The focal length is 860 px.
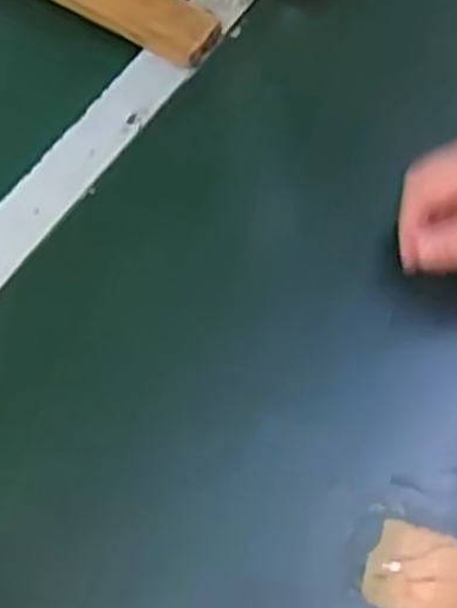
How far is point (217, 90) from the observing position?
0.618m

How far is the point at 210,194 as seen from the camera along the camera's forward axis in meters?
0.620

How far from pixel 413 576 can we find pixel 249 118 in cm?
35.6

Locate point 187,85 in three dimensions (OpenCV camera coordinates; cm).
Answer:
(-2.8, -15.3, 60.0)

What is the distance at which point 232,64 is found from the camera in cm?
61.9

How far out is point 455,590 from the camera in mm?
427

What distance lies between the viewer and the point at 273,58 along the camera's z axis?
64.3 cm

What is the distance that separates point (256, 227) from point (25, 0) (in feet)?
0.801

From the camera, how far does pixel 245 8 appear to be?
0.603 meters

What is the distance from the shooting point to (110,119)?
0.585m

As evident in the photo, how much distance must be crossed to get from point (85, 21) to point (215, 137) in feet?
0.428

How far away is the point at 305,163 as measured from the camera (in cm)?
69.3

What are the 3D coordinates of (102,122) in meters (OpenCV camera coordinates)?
(-0.083, -0.122, 0.583)

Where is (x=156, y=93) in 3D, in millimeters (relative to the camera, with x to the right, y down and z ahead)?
(-48, -145, 594)

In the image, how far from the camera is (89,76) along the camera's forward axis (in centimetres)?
67.1
